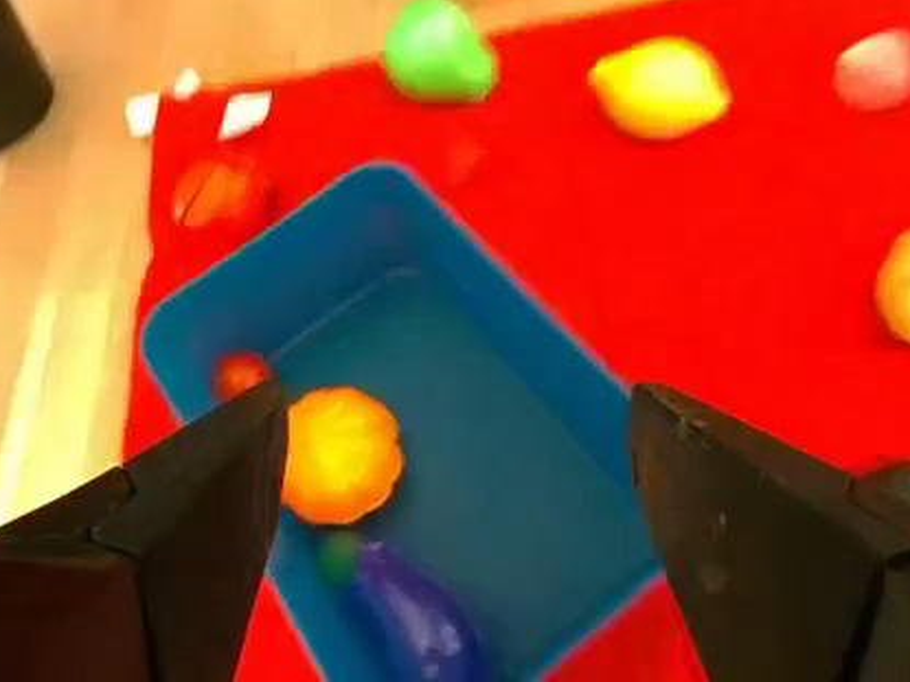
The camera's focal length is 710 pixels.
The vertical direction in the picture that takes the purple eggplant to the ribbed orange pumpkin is up.
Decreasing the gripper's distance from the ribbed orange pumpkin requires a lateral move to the left.
